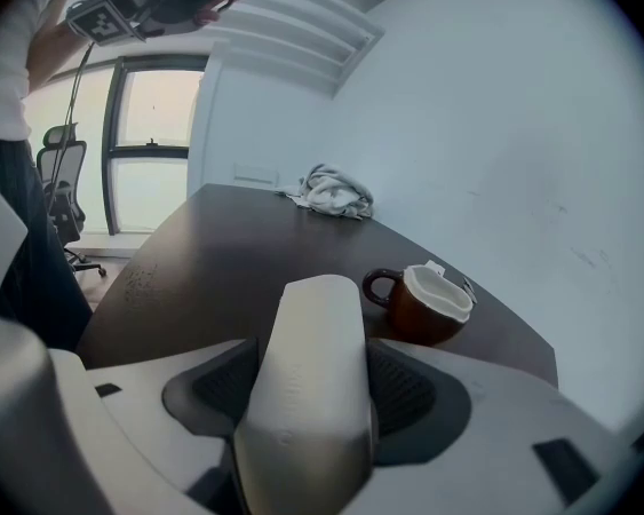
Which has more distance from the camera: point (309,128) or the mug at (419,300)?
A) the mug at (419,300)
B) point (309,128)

B

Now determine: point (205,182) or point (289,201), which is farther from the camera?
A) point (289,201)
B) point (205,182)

B

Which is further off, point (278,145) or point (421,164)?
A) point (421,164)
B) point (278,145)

B

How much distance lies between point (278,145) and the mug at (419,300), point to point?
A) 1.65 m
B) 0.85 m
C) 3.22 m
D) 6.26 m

A

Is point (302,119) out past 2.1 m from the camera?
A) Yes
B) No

B

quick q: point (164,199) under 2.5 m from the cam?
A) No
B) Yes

B

